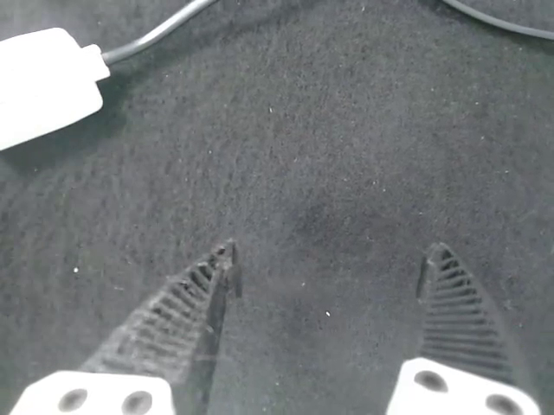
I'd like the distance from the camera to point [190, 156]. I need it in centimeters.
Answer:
Around 15.9 centimeters.
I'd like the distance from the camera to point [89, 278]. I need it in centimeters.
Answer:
Around 15.8 centimeters.
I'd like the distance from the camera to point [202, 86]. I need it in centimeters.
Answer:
Around 15.8 centimeters.
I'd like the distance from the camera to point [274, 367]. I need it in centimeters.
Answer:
Around 16.2 centimeters.
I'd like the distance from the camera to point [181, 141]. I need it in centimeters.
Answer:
Around 15.8 centimeters.
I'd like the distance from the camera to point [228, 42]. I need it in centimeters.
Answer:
Around 15.8 centimeters.
